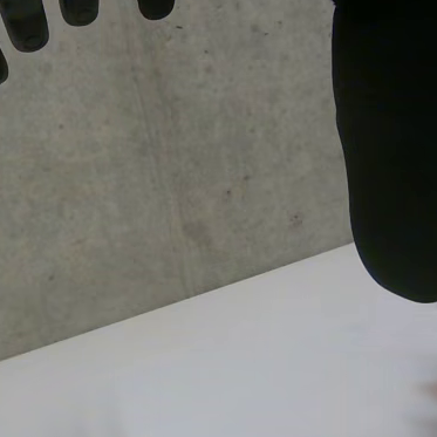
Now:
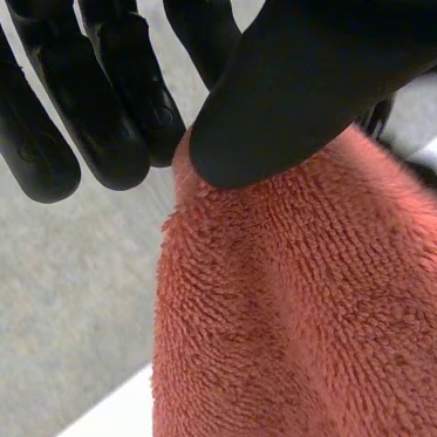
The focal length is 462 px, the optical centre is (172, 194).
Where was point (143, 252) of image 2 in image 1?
[122, 220]
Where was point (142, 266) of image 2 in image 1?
[116, 234]
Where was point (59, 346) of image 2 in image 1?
[8, 282]
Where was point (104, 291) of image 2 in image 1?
[72, 245]
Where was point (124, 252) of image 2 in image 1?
[105, 214]
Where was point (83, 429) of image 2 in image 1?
[4, 372]
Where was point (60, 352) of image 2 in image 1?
[7, 289]
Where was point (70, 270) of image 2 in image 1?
[46, 212]
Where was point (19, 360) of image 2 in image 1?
out of view
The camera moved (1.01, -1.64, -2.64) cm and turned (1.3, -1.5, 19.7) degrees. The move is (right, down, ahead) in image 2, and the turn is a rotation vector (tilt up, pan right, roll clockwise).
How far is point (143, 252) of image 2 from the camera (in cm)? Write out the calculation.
Same point in image 1: (122, 220)
Lens distortion: small
Corrected for the turn = (122, 220) rotated by (-1.3, 1.5, -19.7) degrees = (147, 244)
Disparity in y = 244 − 252 = -8 px, too small to triangulate
Depth by eye ≈ 74.6 cm
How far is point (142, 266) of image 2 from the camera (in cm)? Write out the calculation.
Same point in image 1: (116, 234)
Lens distortion: small
Corrected for the turn = (116, 234) rotated by (-1.3, 1.5, -19.7) degrees = (146, 259)
Disparity in y = 259 − 266 = -7 px, too small to triangulate
Depth by eye ≈ 74.5 cm
